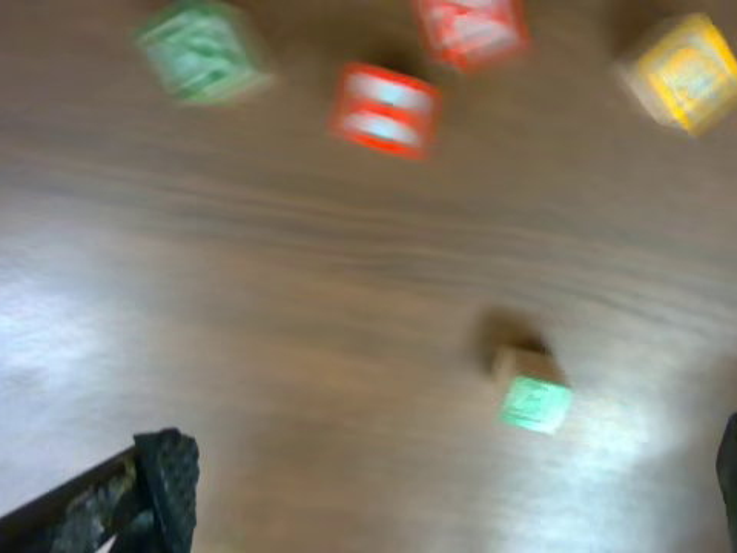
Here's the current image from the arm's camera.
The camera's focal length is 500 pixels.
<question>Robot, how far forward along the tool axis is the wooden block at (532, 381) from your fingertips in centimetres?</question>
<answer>13.9</answer>
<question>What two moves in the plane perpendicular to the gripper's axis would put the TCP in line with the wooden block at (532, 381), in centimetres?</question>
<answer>4.7 right; 9.1 down</answer>
